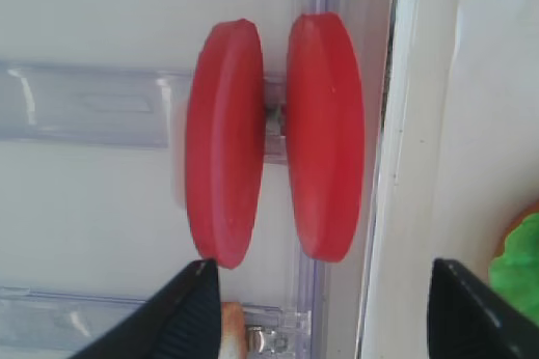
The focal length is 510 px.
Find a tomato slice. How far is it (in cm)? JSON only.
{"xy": [226, 105], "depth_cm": 13.3}
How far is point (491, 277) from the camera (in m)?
0.209
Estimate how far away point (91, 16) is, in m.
0.202
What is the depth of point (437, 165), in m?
0.216
